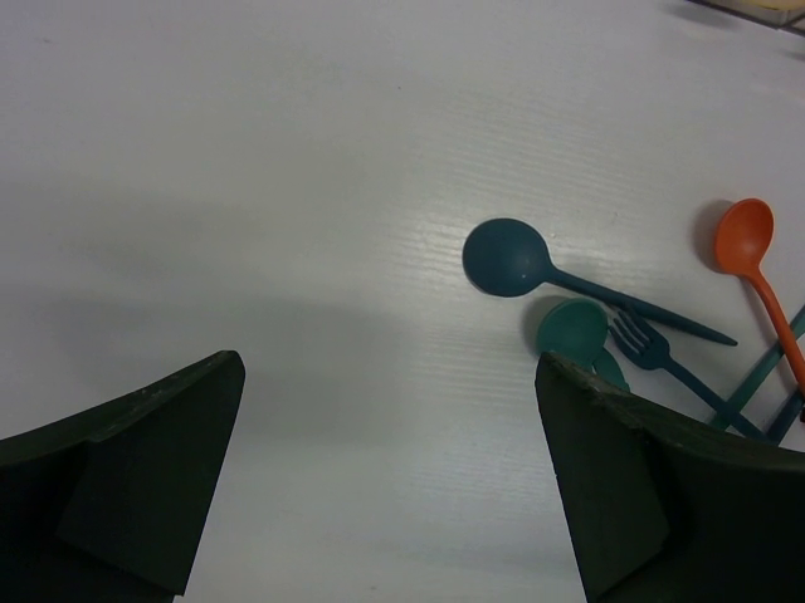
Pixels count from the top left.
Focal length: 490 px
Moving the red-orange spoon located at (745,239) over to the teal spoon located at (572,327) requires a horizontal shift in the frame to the left.
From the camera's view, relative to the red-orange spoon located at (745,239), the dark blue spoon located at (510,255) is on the left.
